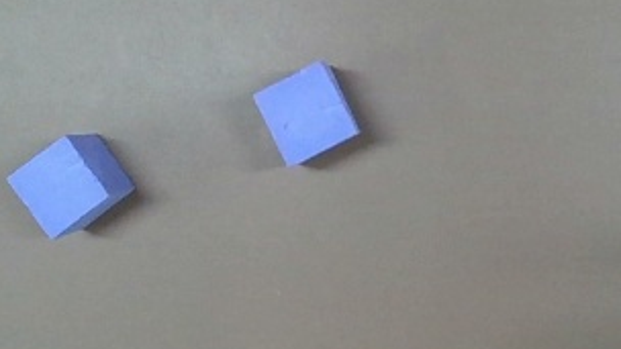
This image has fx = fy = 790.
Q: The light blue cube located at [74, 178] — how wide is it in reality? Report lengths in inches. Number only.
A: 3.1
Q: Give me the range from the camera to the light blue cube located at [74, 178]. Report lengths in inches. Number only.
A: 24.0
